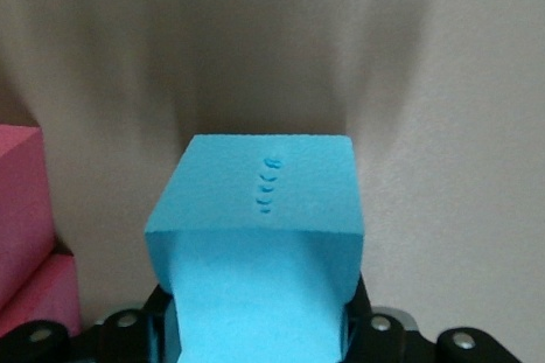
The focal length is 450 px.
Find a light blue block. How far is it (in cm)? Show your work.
Position in the image: (256, 227)
Opposite edges: (153, 263), (360, 263)
Apparent size = 360 - 153 = 207 px
True size ≈ 5.5 cm
Depth = focal length * true size / apparent size = 450 * 5.5 / 207 = 12.0 cm
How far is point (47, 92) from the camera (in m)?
0.179
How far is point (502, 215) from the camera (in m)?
0.189
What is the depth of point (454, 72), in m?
0.168
